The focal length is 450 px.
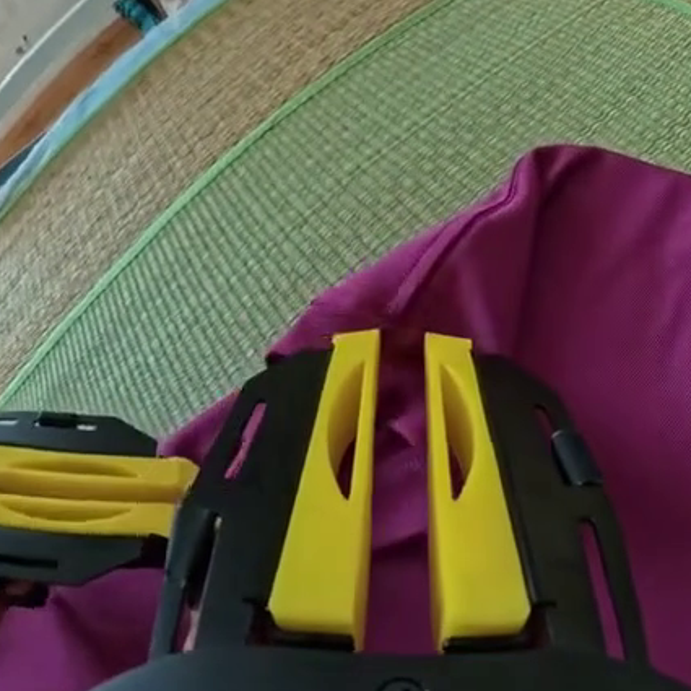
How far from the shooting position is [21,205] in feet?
1.53

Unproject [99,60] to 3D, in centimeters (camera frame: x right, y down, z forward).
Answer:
(-132.8, -146.7, 193.6)

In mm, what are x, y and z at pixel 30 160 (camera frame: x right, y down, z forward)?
(-430, -244, 505)

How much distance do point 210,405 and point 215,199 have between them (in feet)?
0.50

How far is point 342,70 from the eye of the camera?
30.3cm

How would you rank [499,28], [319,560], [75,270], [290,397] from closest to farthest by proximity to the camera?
[319,560], [290,397], [499,28], [75,270]

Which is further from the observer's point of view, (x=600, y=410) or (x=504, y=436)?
(x=600, y=410)

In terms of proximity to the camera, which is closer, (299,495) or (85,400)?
(299,495)

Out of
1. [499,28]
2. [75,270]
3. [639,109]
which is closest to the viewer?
[639,109]

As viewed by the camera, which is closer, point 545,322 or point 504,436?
point 504,436

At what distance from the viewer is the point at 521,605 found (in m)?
0.06

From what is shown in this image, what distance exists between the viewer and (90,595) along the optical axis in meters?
0.23

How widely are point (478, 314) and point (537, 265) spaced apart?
42 mm

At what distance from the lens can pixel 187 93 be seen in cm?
39.0

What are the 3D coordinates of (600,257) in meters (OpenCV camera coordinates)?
(0.114, -0.040, 0.180)

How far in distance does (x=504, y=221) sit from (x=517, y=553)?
0.508 ft

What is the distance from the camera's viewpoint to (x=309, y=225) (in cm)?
26.5

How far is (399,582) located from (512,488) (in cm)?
12.5

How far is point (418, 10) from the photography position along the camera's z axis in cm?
29.9

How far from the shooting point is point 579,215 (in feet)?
0.62

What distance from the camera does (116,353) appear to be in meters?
0.30

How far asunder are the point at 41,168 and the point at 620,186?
611mm

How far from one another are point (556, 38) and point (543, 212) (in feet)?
0.50
